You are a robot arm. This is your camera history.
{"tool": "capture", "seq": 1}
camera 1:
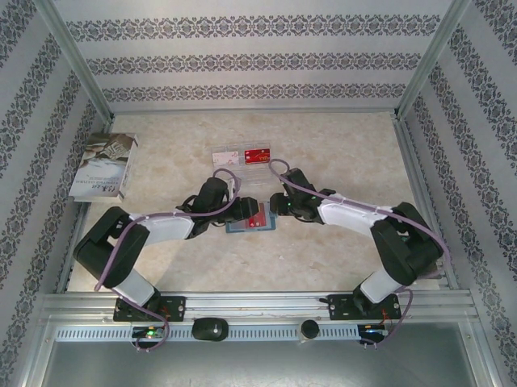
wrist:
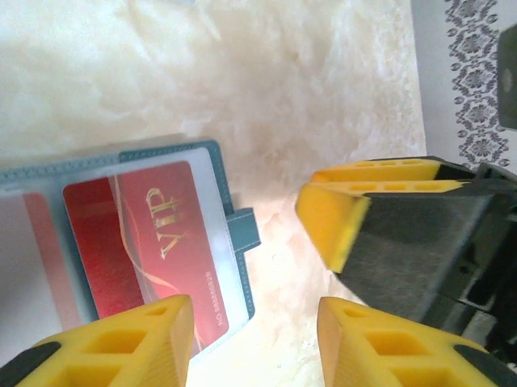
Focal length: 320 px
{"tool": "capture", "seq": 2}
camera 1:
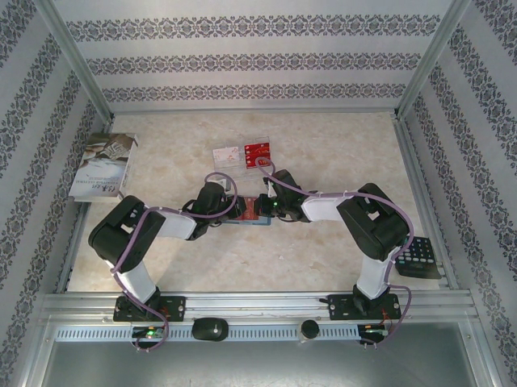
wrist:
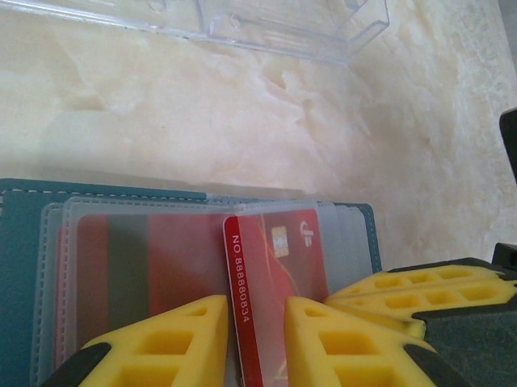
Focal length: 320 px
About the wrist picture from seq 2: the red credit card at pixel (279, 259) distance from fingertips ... 2.5 cm
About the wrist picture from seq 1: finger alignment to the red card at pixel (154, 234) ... 4.2 cm to the left, 0.0 cm up
